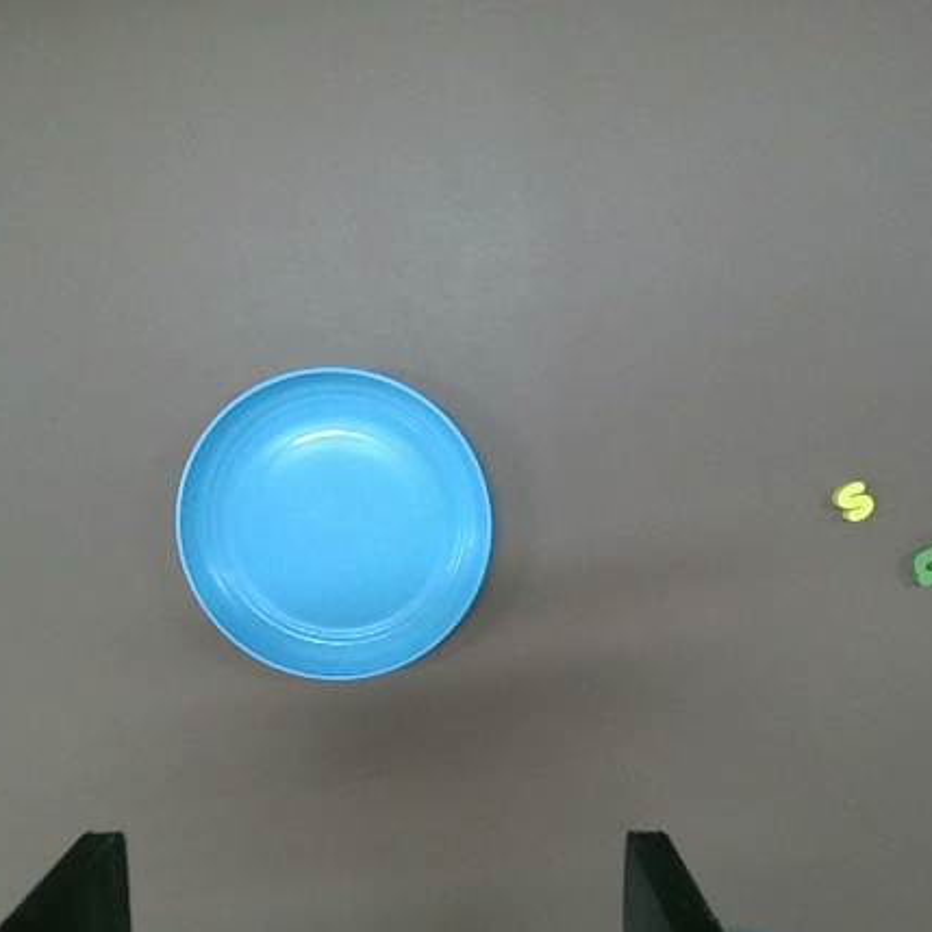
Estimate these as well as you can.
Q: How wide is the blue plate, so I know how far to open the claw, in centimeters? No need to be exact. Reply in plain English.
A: It's about 20 cm across.
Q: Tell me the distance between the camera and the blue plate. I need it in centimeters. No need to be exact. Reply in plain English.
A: I'd say 54 cm.
